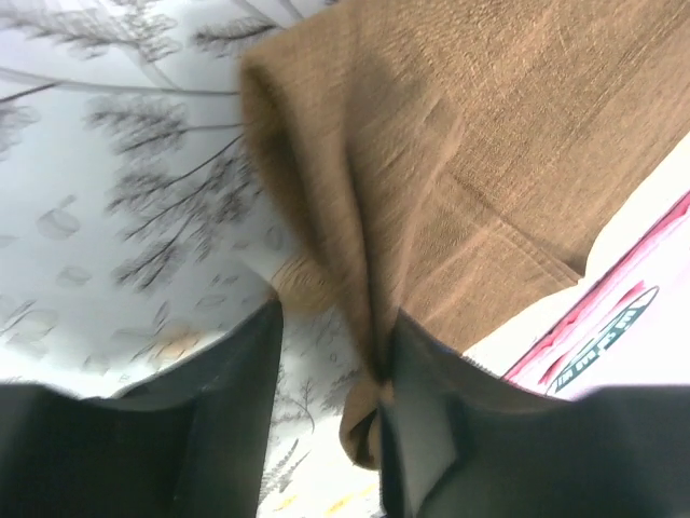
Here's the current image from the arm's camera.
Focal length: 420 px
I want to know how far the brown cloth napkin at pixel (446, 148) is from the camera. Estimated at 137 mm.
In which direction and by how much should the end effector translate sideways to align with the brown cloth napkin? Estimate: 37 mm right.
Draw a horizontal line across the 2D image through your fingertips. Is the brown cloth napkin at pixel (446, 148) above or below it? The brown cloth napkin at pixel (446, 148) appears above the fingertips in the 2D image.
